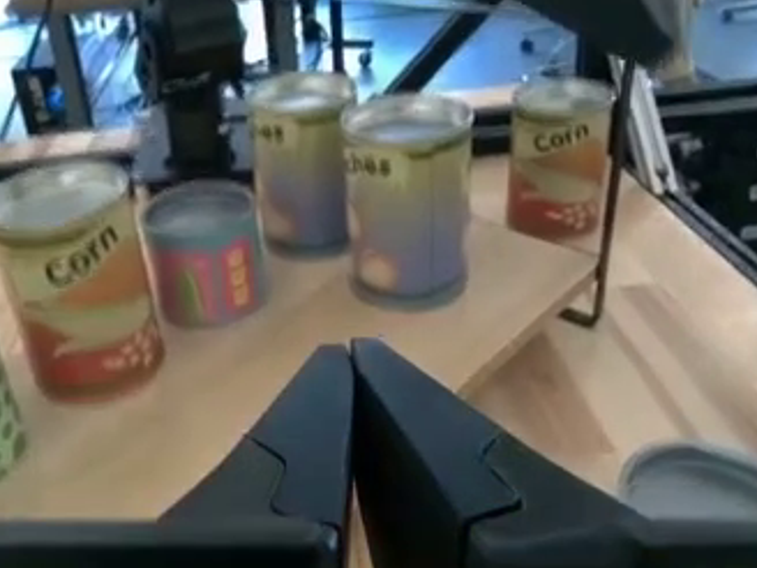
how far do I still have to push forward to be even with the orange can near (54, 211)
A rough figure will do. 21 centimetres.
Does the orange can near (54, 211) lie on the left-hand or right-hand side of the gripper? Left.
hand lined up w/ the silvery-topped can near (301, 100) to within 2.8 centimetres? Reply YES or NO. YES.
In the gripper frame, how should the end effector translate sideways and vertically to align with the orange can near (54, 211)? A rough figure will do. Left 11 centimetres, then down 4 centimetres.
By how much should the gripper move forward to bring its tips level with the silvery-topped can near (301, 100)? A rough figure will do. 33 centimetres.
